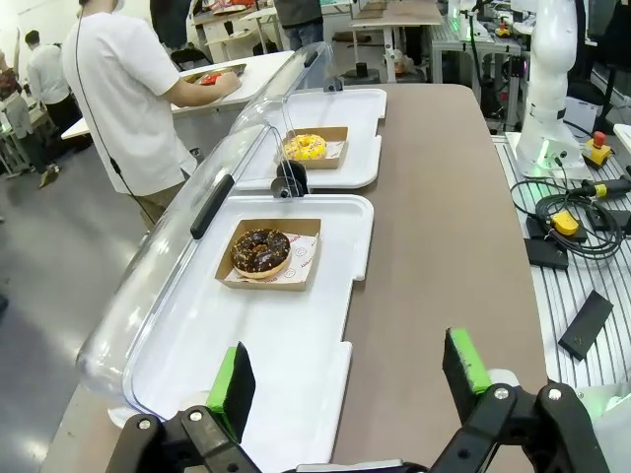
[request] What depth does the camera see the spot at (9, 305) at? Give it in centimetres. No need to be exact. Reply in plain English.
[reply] The range from the camera to the spot at (9, 305) is 184 cm.
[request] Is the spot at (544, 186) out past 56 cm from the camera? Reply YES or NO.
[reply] YES
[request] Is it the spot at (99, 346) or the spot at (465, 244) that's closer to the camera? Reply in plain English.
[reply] Out of the spot at (99, 346) and the spot at (465, 244), closest to the camera is the spot at (99, 346).
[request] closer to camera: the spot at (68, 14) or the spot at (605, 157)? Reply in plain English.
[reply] Of the spot at (68, 14) and the spot at (605, 157), the one in front from the camera's view is the spot at (605, 157).
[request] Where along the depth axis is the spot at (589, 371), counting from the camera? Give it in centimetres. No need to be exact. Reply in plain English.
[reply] In camera coordinates, the spot at (589, 371) has a depth of 45 cm.
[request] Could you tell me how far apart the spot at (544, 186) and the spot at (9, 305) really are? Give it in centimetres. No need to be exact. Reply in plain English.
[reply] A string stretched from the spot at (544, 186) to the spot at (9, 305) would measure 303 cm.
